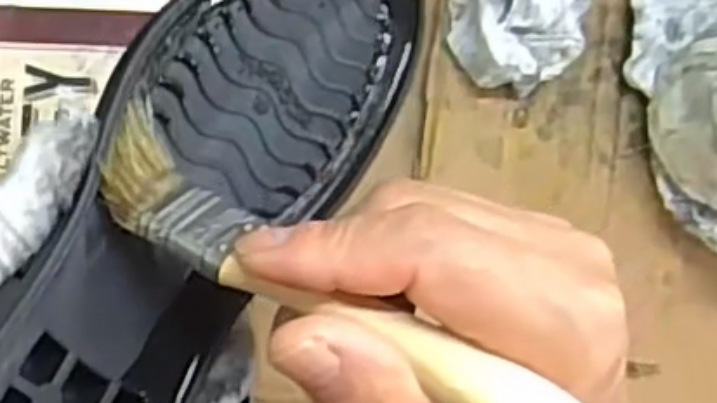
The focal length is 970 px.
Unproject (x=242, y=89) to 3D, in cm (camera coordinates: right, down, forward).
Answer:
(-3.5, -3.3, 28.5)

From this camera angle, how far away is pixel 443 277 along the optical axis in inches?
8.36

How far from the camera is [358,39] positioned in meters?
0.31

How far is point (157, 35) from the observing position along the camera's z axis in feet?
0.86

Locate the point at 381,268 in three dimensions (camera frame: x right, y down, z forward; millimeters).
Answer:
(4, 15, 215)

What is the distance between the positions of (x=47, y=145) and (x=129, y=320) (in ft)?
0.17

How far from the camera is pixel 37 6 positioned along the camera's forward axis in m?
0.42

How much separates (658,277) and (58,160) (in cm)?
31.1

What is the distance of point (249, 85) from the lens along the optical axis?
0.941 ft

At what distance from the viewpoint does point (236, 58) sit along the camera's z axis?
285 millimetres

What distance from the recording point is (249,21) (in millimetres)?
289

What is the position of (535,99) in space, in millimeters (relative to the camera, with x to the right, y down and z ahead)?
(76, -44, 447)

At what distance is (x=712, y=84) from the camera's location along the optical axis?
0.42 metres

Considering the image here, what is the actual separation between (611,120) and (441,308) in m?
0.27

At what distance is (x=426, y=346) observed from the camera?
21.9cm
